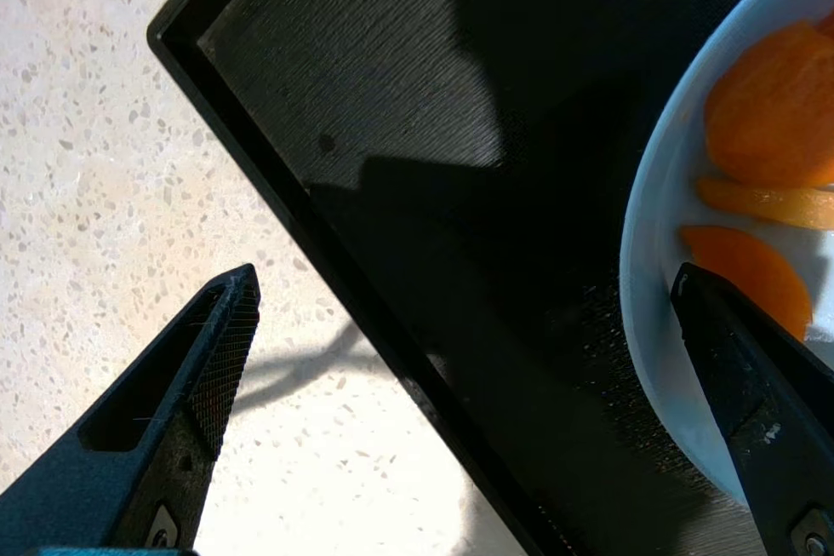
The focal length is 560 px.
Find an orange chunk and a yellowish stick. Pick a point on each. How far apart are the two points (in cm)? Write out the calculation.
Orange chunk: pixel (730, 252), depth ~ 13.2 cm
Yellowish stick: pixel (817, 209), depth ~ 12.5 cm
Gap in the image plane ~ 1.8 cm
Depth gap = 13.2 - 12.5 = 0.7 cm
Total distance = sqrt(gap in the image plane**2 + depth gap**2) = sqrt(1.8**2 + 0.7**2) = 1.9 cm
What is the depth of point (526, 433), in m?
0.18
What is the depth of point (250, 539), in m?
0.24
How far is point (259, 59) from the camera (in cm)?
16.7
